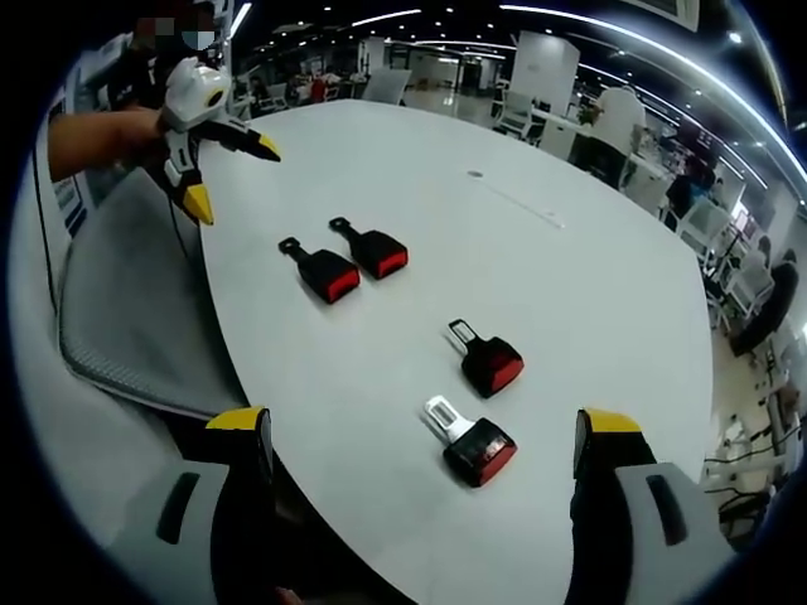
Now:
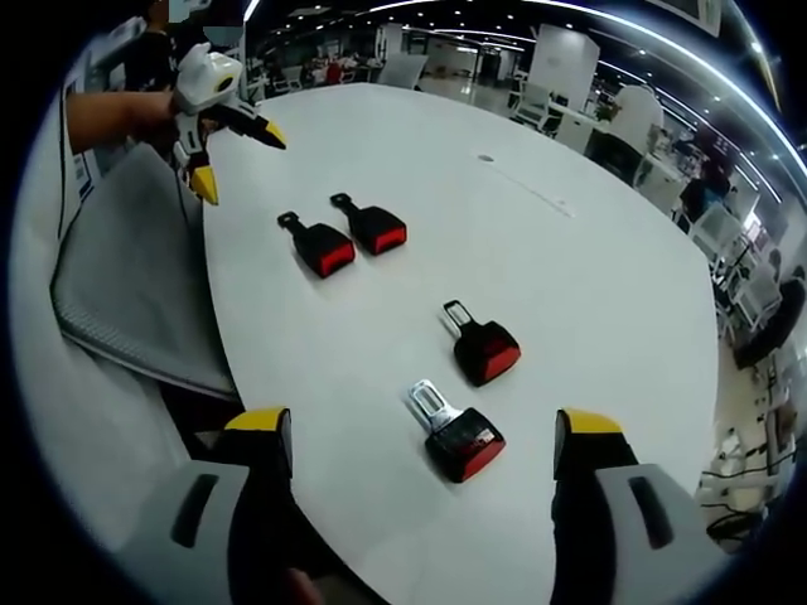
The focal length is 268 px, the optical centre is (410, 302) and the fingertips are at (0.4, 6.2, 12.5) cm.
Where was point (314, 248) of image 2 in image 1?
[319, 275]
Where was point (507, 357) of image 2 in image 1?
[512, 369]
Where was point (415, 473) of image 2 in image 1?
[433, 482]
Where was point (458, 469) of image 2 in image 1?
[475, 475]
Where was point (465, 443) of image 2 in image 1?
[480, 450]
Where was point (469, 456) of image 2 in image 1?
[485, 463]
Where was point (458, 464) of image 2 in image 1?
[475, 471]
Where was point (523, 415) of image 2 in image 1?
[532, 420]
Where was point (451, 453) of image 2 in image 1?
[468, 461]
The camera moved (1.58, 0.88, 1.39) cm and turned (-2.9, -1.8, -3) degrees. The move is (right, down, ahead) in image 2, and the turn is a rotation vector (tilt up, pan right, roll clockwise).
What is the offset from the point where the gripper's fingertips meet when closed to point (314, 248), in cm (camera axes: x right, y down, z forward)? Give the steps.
Match in image 1: (319, 275)
Lens distortion: too large to triangulate
Depth by eye ≈ 28.9 cm
Right of the camera ≈ -11.0 cm
Down from the camera ≈ -6.2 cm
From the fingertips = (right, down, depth) - fingertips = (-11.0, -6.2, 28.9) - (0.4, 6.2, 12.5) = (-11.4, -12.4, 16.4) cm
Would the fingertips close on that exact spot? no
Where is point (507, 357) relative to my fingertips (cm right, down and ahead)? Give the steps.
Match in image 1: (512, 369)
Lens distortion: too large to triangulate
Depth by eye ≈ 23.6 cm
Right of the camera ≈ 9.1 cm
Down from the camera ≈ 5.1 cm
From the fingertips = (right, down, depth) - fingertips = (9.1, 5.1, 23.6) - (0.4, 6.2, 12.5) = (8.7, -1.1, 11.1) cm
Would the fingertips close on that exact spot? no
